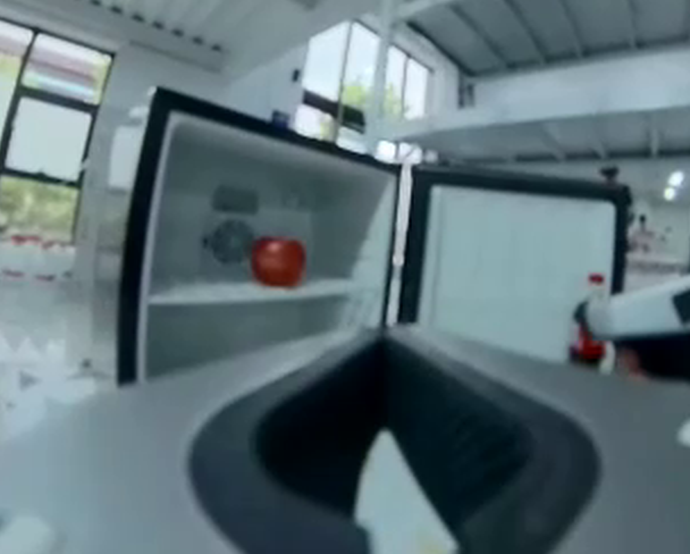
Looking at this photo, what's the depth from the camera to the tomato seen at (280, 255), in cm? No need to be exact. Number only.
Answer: 48
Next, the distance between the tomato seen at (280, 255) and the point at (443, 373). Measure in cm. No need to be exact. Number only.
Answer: 41
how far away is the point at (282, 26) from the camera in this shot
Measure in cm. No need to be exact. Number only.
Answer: 248
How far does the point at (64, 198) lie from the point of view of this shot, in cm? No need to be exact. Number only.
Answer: 291
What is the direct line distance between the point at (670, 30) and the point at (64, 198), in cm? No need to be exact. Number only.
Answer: 452
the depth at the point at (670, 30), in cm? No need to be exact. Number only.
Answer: 64
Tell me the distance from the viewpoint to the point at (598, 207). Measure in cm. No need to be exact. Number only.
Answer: 50
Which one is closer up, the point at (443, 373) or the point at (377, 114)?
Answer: point at (443, 373)
